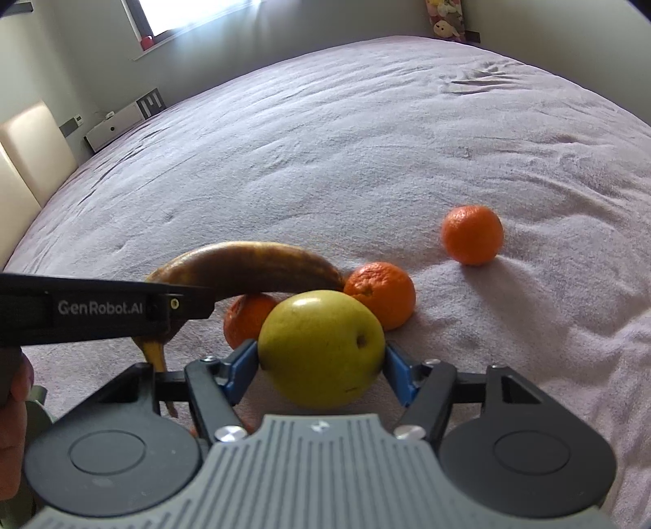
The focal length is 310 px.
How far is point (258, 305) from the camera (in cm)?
19.6
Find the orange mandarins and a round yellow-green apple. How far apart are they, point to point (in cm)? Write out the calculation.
Orange mandarins: at (472, 234), depth ≈ 18.7 cm
Round yellow-green apple: at (321, 346), depth ≈ 11.3 cm
Difference across the image ≈ 11.5 cm
Depth difference = 18.7 − 11.3 = 7.4 cm
Distance = √(difference across the image² + depth difference²) = √(11.5² + 7.4²) = 13.7 cm
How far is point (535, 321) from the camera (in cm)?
16.3
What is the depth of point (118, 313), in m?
0.082
